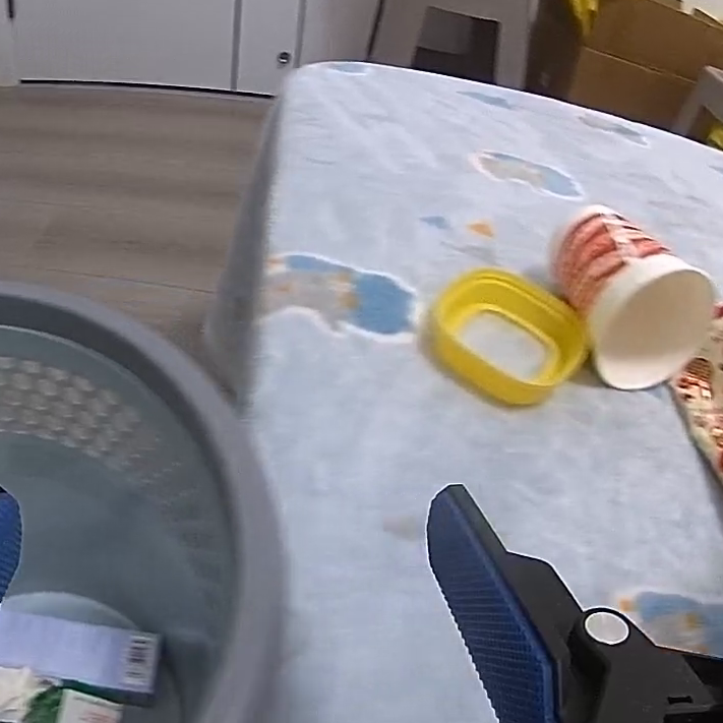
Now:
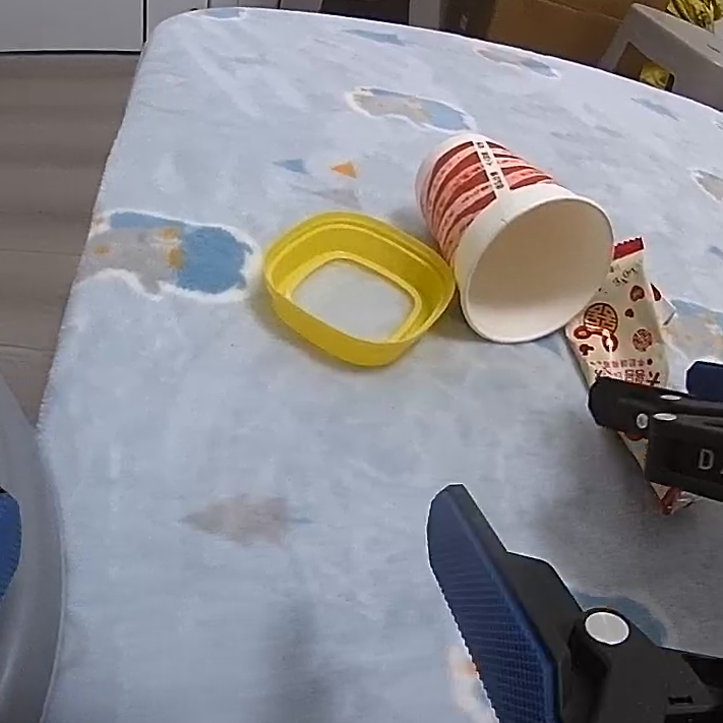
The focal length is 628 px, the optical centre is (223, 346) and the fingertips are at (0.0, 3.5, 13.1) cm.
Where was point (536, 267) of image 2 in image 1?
[654, 327]
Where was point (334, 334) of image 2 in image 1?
[493, 375]
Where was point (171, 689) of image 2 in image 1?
[379, 672]
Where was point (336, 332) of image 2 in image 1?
[495, 373]
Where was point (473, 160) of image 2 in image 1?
[603, 229]
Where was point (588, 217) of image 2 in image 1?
[698, 285]
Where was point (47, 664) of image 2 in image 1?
[279, 649]
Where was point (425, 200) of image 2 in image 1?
[557, 262]
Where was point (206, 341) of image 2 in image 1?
[388, 376]
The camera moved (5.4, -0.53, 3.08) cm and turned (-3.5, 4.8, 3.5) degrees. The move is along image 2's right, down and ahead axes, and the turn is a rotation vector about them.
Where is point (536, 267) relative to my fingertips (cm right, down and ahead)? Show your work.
In image 1: (654, 327)
Lens distortion: too large to triangulate
Estimated depth ≈ 22.6 cm
Right of the camera ≈ 12.5 cm
Down from the camera ≈ -3.1 cm
Offset = (right, down, depth) - fingertips = (12.5, -3.1, 22.6) - (0.0, 3.5, 13.1) = (12.5, -6.6, 9.5) cm
Is that point where the fingertips would close? no
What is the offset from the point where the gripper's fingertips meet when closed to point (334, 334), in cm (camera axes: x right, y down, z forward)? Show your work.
In image 1: (493, 375)
Lens distortion: too large to triangulate
Estimated depth ≈ 22.7 cm
Right of the camera = (x - centre x) × depth / focal length = (334 - 223) × 22.7 / 628 = 4.0 cm
Down from the camera = (y - centre y) × depth / focal length = (334 - 346) × 22.7 / 628 = -0.4 cm
Offset = (right, down, depth) - fingertips = (4.0, -0.4, 22.7) - (0.0, 3.5, 13.1) = (4.0, -3.9, 9.6) cm
Is that point where the fingertips would close? no
